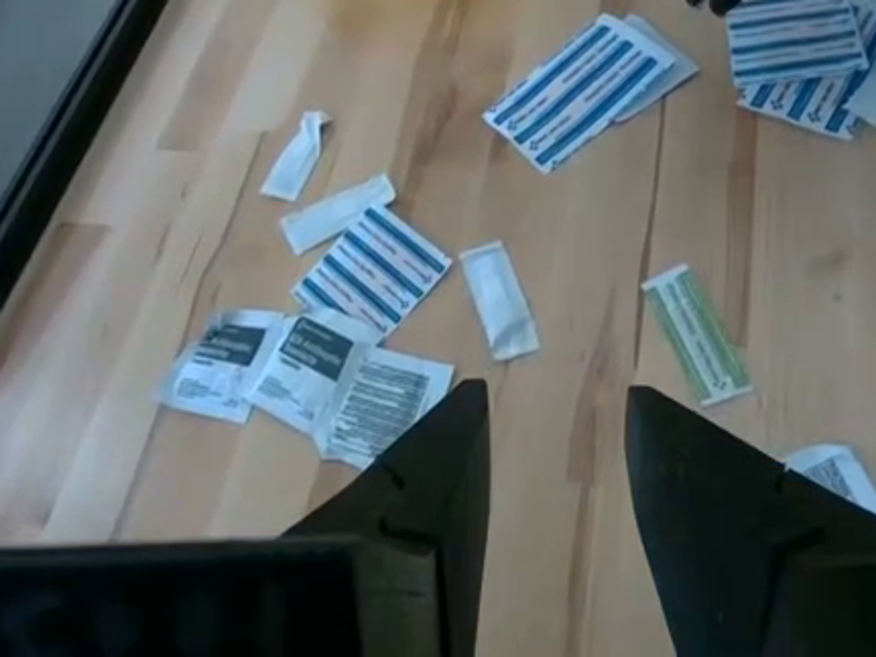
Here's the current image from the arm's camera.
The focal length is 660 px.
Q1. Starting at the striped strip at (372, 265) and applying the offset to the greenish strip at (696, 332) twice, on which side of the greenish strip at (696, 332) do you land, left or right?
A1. right

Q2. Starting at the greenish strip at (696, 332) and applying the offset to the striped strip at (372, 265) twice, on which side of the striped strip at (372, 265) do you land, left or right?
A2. left

